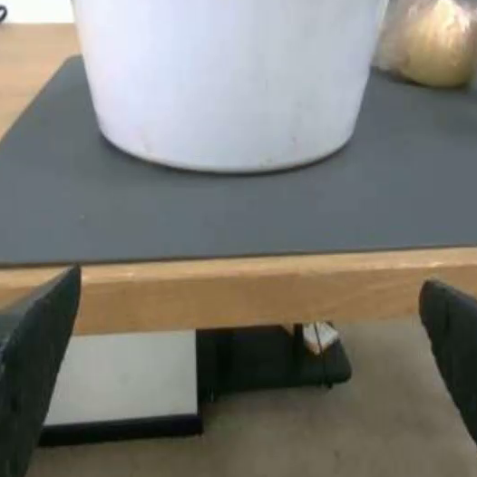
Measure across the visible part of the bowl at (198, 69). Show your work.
True size ≈ 17.8 cm
Opposite edges: (85, 69), (369, 69)
Size in the image = 369 - 85 = 284 px
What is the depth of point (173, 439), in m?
1.140
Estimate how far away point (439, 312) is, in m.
0.116
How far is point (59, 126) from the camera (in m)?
0.336
